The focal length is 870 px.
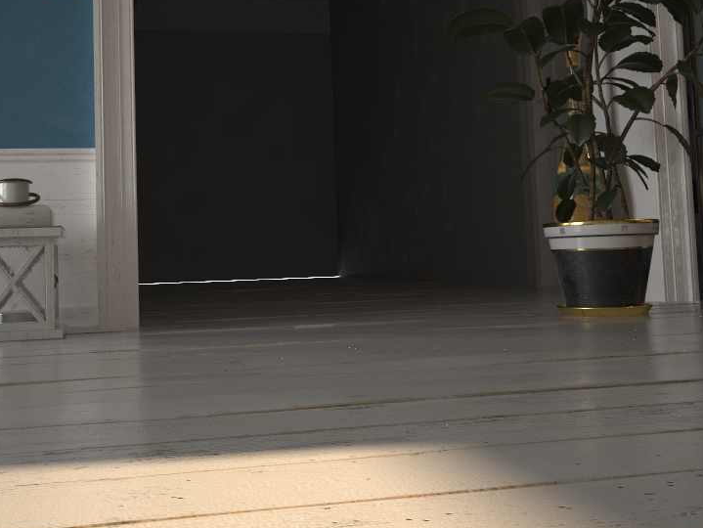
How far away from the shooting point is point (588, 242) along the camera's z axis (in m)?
2.70

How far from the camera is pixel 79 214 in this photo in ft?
9.25

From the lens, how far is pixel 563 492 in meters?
0.78

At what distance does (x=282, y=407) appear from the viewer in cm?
124

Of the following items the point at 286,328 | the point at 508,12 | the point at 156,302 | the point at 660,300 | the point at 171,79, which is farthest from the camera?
the point at 171,79

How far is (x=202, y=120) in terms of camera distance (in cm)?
886

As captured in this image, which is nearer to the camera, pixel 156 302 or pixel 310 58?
pixel 156 302

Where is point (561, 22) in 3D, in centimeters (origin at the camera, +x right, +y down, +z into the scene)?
(69, -79, 282)

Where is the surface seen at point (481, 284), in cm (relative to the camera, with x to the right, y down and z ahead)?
(83, 12, 561)

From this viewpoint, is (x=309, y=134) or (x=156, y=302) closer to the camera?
(x=156, y=302)

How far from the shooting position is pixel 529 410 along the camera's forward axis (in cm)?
117

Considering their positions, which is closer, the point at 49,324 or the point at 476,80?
the point at 49,324

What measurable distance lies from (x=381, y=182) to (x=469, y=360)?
5947 millimetres

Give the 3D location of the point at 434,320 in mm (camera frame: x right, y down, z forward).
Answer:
(262, 176, 2777)

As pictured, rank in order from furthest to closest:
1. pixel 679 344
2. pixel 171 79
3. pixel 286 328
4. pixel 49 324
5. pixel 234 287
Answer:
pixel 171 79 → pixel 234 287 → pixel 286 328 → pixel 49 324 → pixel 679 344

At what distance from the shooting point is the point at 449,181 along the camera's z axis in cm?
606

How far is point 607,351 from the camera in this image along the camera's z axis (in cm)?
179

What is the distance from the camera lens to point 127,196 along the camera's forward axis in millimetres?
2833

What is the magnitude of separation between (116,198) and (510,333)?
137cm

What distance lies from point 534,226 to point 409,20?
2515mm

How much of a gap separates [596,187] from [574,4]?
34.0 inches

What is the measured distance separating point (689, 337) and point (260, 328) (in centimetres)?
121

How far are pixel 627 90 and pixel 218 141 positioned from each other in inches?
260
